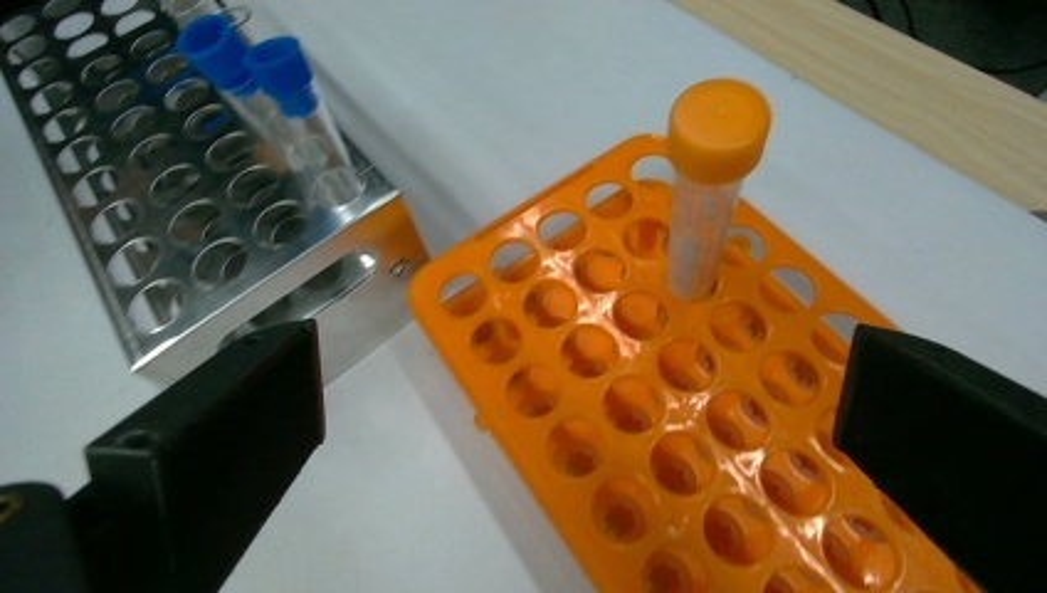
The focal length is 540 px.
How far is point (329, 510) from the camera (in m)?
0.21
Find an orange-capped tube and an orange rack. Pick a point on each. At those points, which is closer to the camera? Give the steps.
Orange-capped tube: at (709, 186), depth: about 11.8 cm
Orange rack: at (643, 408), depth: about 16.9 cm
Depths: 11.8 < 16.9
Closer: orange-capped tube
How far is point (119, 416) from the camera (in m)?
0.24
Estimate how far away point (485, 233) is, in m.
0.21
